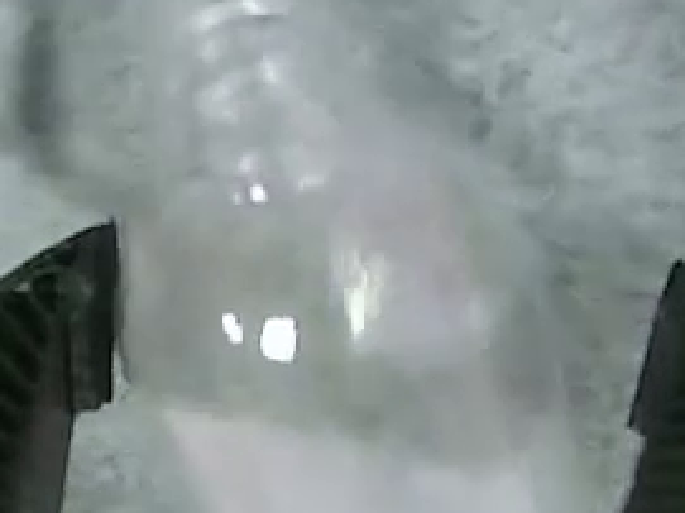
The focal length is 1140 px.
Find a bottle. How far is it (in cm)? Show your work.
Position in the image: (337, 327)
Endpoints: (130, 380), (544, 311)
Size in pixels = sqrt((544 - 130)**2 + (380 - 311)**2) = 420 px
True size ~ 5.4 cm
Distance from the camera = focal length * true size / size in pixels = 1140 * 5.4 / 420 = 14.7 cm
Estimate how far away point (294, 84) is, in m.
0.14
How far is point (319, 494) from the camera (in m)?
0.16
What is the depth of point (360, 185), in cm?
14.0
